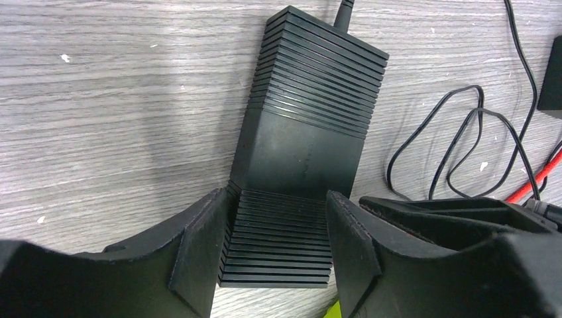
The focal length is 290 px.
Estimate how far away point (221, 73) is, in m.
0.15
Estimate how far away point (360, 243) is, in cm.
8.4
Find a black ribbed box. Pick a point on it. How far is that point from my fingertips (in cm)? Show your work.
Where the fingertips would meet: pixel (276, 195), depth ≈ 14.9 cm
Black ribbed box: pixel (321, 69), depth ≈ 14.5 cm
Ahead = object depth - fingertip depth = 14.5 - 14.9 = -0.4 cm
Right of the fingertips ≈ 2.3 cm
Down from the fingertips ≈ -6.4 cm
Straight-line distance = sqrt(ahead^2 + right^2 + down^2) = sqrt((-0.4)^2 + 2.3^2 + (-6.4)^2) = 6.8 cm
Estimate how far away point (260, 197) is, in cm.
14.4
